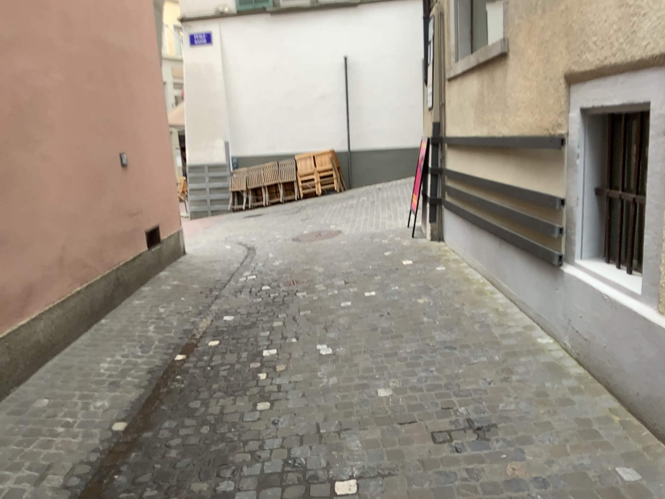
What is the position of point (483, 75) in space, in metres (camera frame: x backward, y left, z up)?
(-4.78, -1.36, 1.51)

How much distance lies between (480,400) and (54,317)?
118 inches

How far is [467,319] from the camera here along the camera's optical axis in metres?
4.25

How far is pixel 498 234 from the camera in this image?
4508 mm

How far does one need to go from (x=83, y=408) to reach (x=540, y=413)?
264cm

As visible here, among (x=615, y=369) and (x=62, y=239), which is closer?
(x=615, y=369)

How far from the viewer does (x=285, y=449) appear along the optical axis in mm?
2748

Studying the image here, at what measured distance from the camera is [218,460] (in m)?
2.71

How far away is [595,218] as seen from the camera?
3213 mm

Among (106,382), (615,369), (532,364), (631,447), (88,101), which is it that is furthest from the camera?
(88,101)

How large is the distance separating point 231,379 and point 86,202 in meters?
2.05

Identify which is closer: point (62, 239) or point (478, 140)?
point (62, 239)

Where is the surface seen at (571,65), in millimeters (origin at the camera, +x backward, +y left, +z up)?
(-3096, -1377, 1040)

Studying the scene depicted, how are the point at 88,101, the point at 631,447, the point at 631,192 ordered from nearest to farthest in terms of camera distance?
the point at 631,447 → the point at 631,192 → the point at 88,101

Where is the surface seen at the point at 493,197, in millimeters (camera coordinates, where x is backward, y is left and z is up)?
(-4543, -1377, 431)

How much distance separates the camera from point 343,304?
4.78 m

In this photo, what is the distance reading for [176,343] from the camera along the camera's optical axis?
440cm

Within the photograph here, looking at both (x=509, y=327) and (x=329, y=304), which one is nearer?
(x=509, y=327)

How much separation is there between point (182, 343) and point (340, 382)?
1574 millimetres

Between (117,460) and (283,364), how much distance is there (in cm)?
128

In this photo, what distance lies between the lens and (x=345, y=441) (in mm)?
2770

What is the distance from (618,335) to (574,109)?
1.26 m

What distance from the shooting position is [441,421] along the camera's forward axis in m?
2.89
